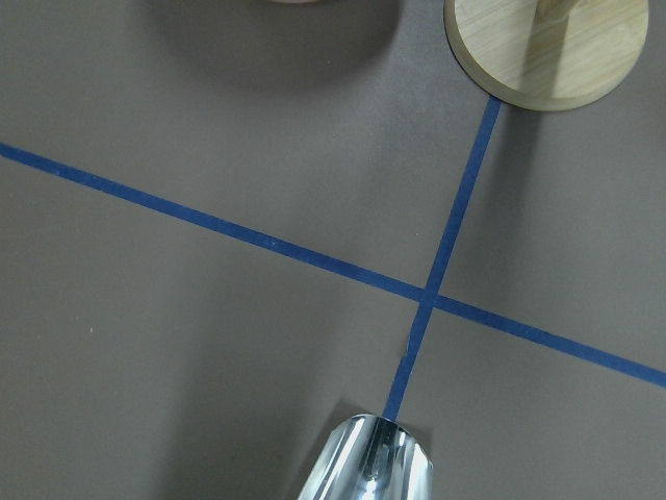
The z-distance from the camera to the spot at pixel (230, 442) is 33.3 centimetres.
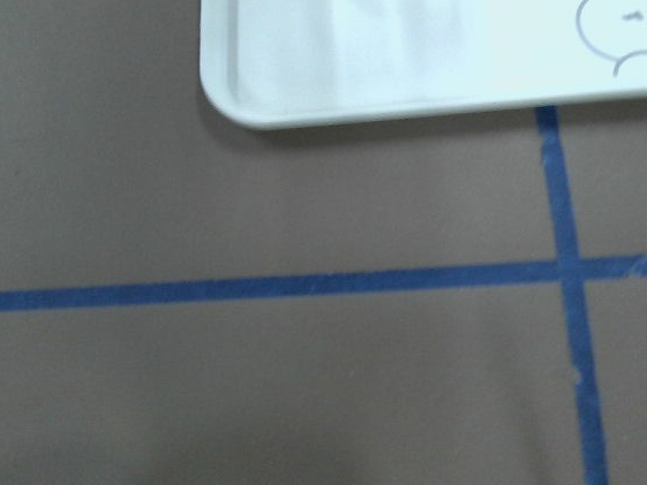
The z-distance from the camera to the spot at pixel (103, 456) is 23.9 centimetres.
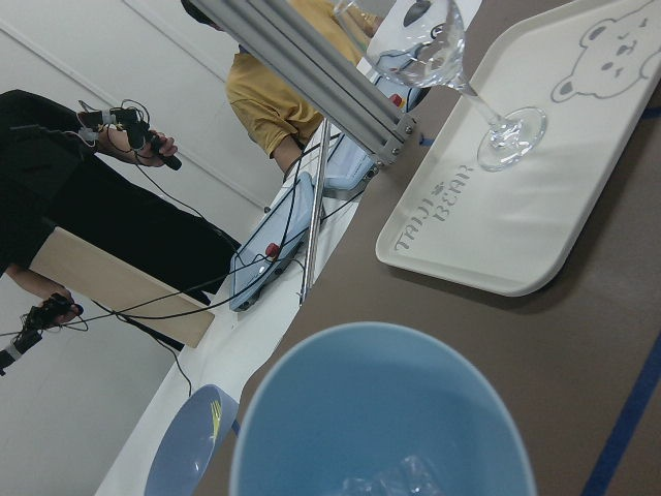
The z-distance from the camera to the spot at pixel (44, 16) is 190.0 centimetres.
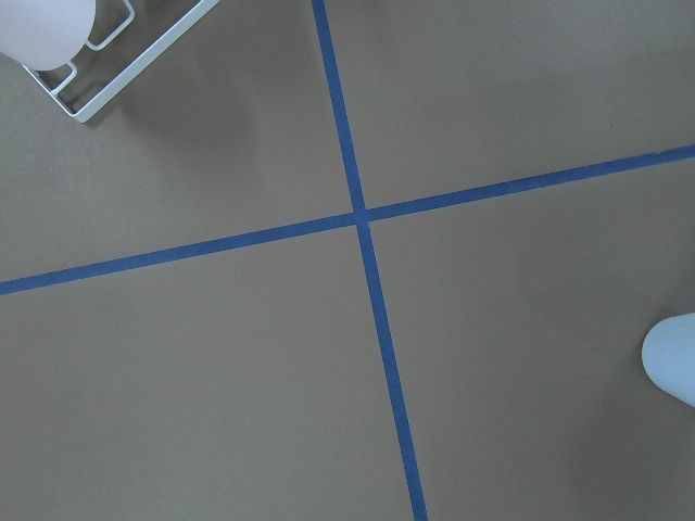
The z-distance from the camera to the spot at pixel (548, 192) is 38.8 centimetres.
